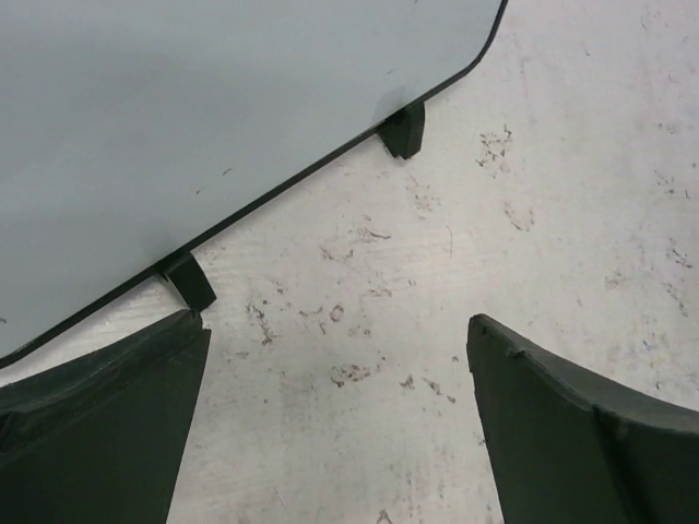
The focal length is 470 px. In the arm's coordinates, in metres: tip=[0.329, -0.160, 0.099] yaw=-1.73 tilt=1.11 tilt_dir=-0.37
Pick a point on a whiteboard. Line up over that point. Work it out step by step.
Whiteboard: at (99, 119)
Where the gripper would land: (267, 333)
Error right in the picture ≈ -0.073 m
Error up in the picture ≈ 0.057 m
Picture right, in the arm's axes = (cos(yaw), sin(yaw)) = (cos(-1.73), sin(-1.73)) = (-0.159, -0.987)
Picture up, in the arm's axes = (-sin(yaw), cos(yaw)) = (0.987, -0.159)
Move = error right · picture right + error up · picture up = -0.073 · (-0.159, -0.987) + 0.057 · (0.987, -0.159) = (0.068, 0.063) m
New position = tip + move = (0.329, -0.160) + (0.068, 0.063) = (0.397, -0.097) m
Length of the move = √(0.068² + 0.063²) = 0.093 m
Already lined up (within 0.02 m)? 0.093 ≥ 0.02, so no
